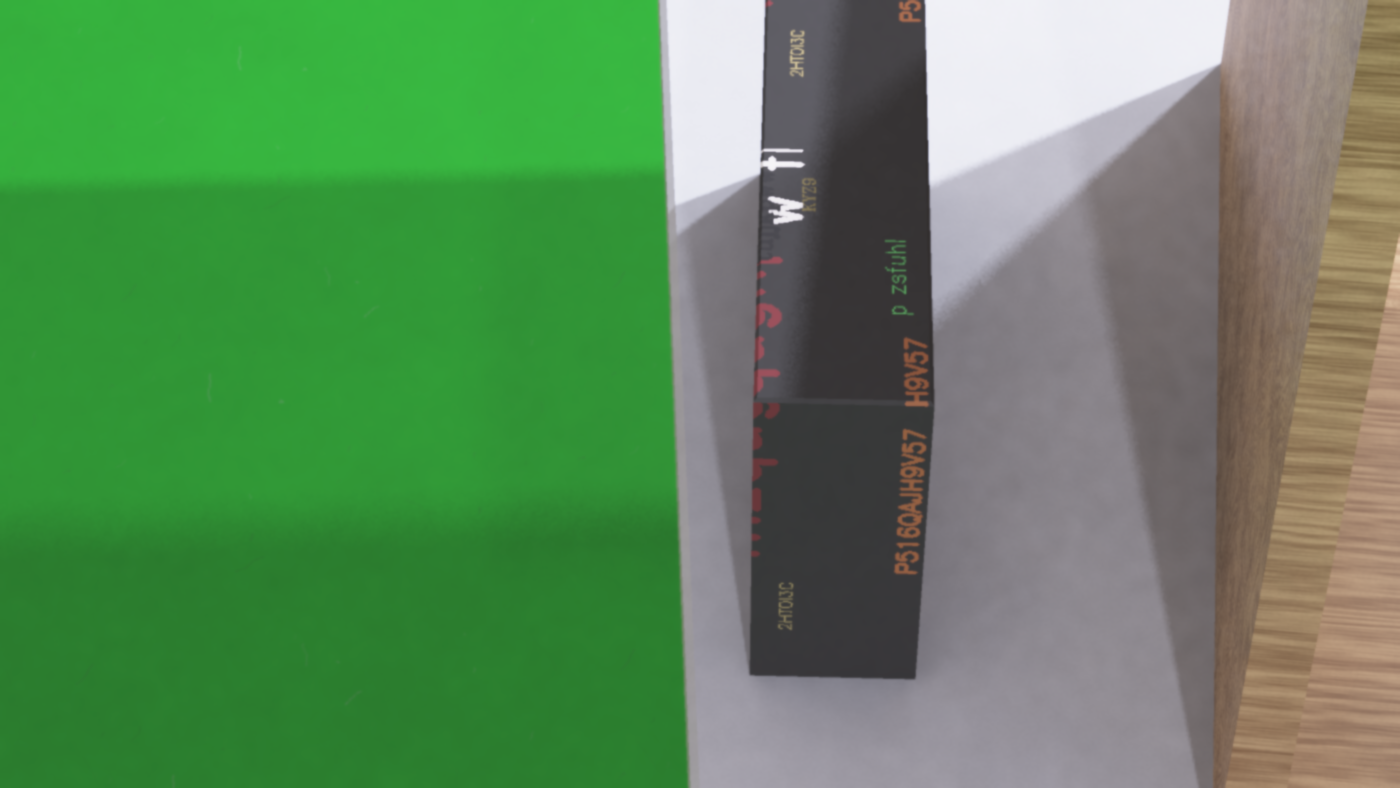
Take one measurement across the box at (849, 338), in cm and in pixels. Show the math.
Real span ~ 3.8 cm
Opposite edges: (755, 337), (932, 340)
Apparent span = sqrt((932 - 755)**2 + (340 - 337)**2) = 177 px
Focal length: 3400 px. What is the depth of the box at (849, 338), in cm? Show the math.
Distance from the camera = focal length * real span / apparent span = 3400 * 3.8 / 177 = 73.0 cm
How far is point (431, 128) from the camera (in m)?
1.852
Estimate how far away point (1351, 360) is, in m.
0.628
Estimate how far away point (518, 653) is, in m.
1.598
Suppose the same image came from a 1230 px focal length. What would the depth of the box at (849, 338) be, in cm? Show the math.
Distance from the camera = focal length * real span / apparent span = 1230 * 3.8 / 177 = 26.4 cm
